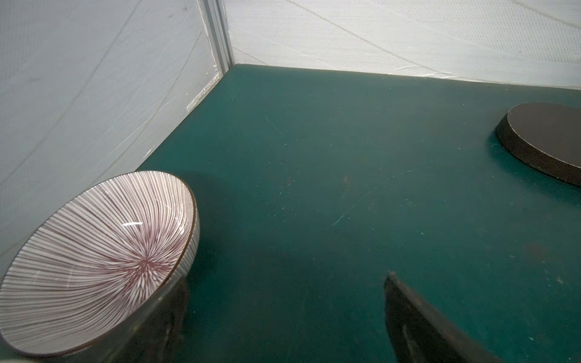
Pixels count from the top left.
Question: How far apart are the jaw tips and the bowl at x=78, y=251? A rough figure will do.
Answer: approx 177 mm

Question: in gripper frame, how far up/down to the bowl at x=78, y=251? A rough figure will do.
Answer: 34 mm down

